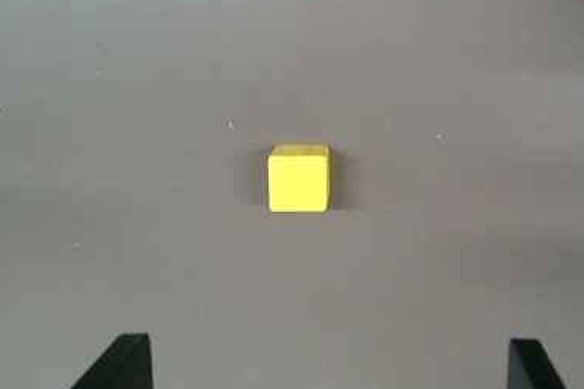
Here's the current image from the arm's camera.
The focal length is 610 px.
### Ignoring left-right and up-down, how far ahead of the fingers along the gripper's pointing direction is the block (cm)? Just the number.
35.6

### Side offset from my fingertips to the block (cm)? Just the number. Use signs: + is right.
-5.1

